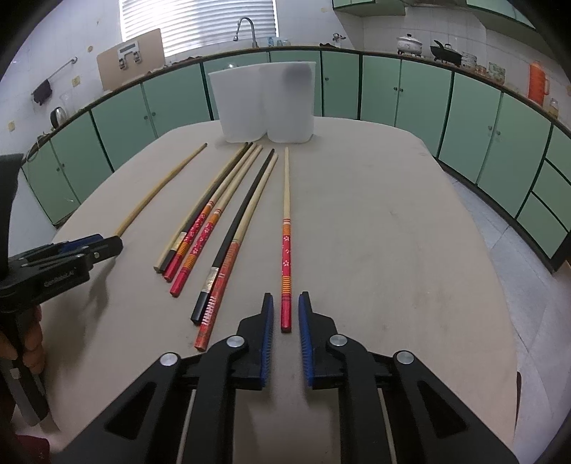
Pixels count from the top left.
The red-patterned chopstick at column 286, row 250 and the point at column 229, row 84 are 25.2 cm apart.
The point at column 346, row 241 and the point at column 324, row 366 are 10.6 cm apart.
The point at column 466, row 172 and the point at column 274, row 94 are 148.5 cm apart.
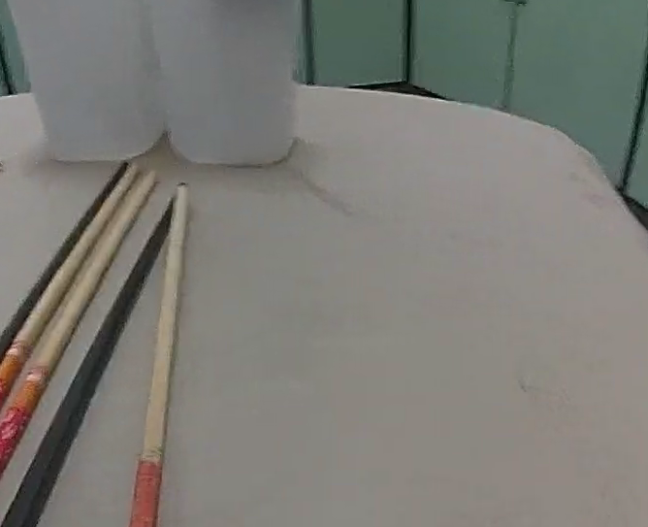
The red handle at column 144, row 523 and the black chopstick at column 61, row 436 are 4.1 cm apart.
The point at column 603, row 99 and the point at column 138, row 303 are 162.1 cm apart.
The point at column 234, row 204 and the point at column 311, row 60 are 178.2 cm apart.
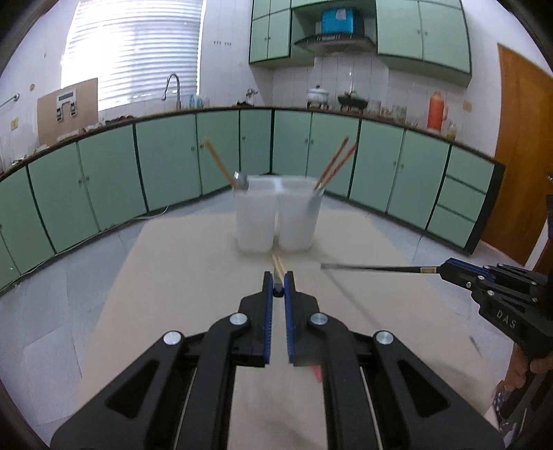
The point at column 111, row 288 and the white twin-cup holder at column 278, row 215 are 33.5 cm apart.
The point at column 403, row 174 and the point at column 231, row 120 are 147.3 cm apart.
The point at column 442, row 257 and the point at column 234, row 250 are 148.9 cm apart.
